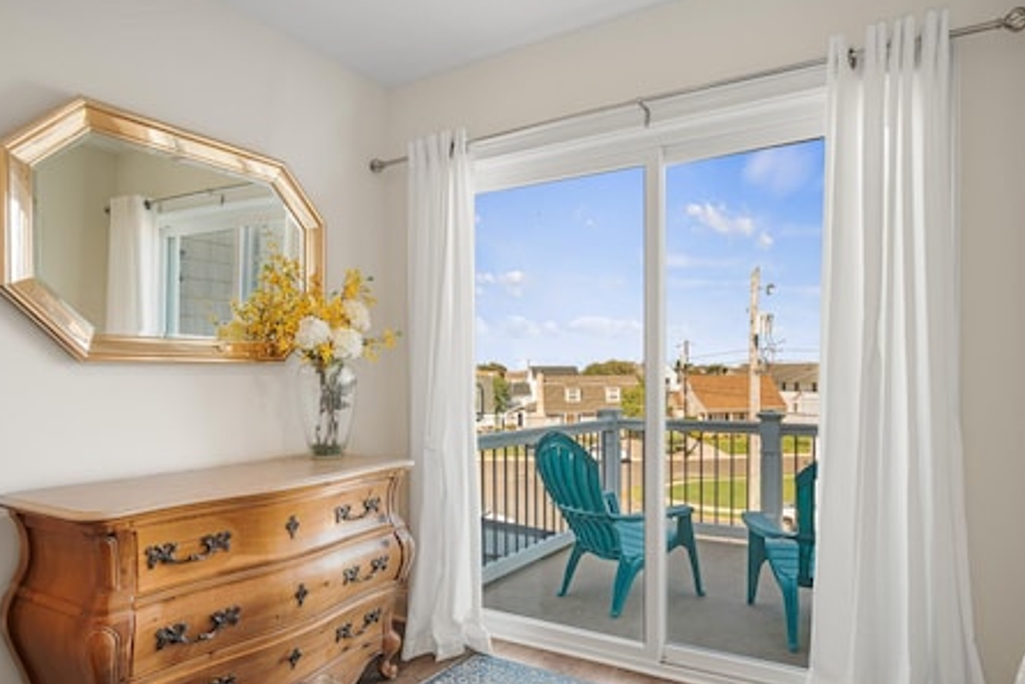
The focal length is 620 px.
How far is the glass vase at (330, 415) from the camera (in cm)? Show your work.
Opposite edges: (327, 366), (327, 456)
Physical size ≈ 36.2 cm
Size in pixels = 456 - 366 = 90 px
Depth = focal length × physical size / size in pixels = 620 × 36.2 / 90 = 249.4 cm
